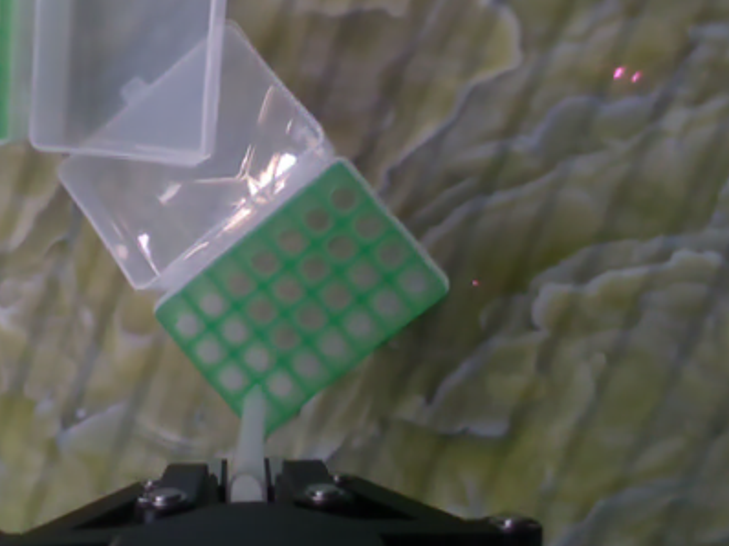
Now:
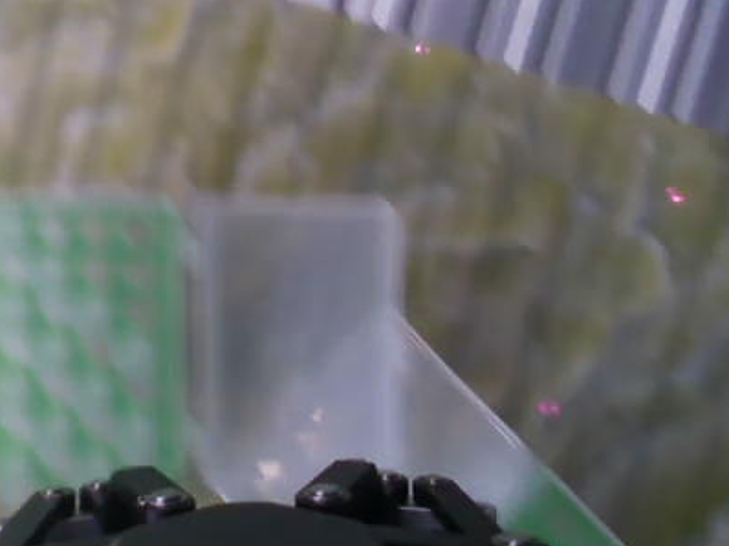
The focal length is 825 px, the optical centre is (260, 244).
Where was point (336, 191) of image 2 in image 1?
out of view
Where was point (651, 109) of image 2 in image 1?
out of view
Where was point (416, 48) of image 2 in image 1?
out of view
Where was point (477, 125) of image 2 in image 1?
out of view
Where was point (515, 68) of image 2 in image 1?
out of view
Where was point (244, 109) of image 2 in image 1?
out of view
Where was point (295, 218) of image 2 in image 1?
out of view
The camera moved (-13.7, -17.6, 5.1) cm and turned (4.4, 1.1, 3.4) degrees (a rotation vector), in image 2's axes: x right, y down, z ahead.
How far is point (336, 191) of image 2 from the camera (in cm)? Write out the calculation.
Same point in image 1: out of view, so can't triangulate
Depth ≈ 46.7 cm
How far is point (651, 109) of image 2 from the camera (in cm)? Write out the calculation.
Same point in image 1: out of view, so can't triangulate
Depth ≈ 46.3 cm
